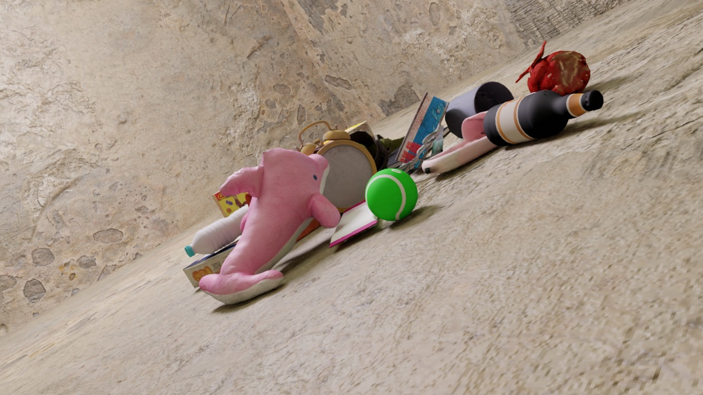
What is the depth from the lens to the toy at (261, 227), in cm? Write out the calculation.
Edges: (324, 157), (199, 288)
Actual size across the view: about 24.7 cm
Apparent size = sqrt((324 - 199)^2 + (288 - 157)^2) = 181 px
Focal length: about 560 px
Distance = focal length * actual size / apparent size = 560 * 24.7 / 181 = 76.4 cm
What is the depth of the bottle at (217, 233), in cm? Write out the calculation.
Edges: (185, 247), (245, 214)
Actual size across the view: about 11.5 cm
Apparent size = sqrt((245 - 185)^2 + (247 - 214)^2) = 68 px
Distance = focal length * actual size / apparent size = 560 * 11.5 / 68 = 94.7 cm
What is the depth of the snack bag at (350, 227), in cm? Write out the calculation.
Edges: (329, 245), (377, 218)
Actual size across the view: about 7.9 cm
Apparent size = sqrt((377 - 329)^2 + (245 - 218)^2) = 55 px
Distance = focal length * actual size / apparent size = 560 * 7.9 / 55 = 80.4 cm
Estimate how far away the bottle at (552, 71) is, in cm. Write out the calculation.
Edges: (516, 79), (589, 79)
Actual size across the view: about 11.6 cm
Apparent size = 589 - 516 = 73 px
Distance = focal length * actual size / apparent size = 560 * 11.6 / 73 = 89.0 cm
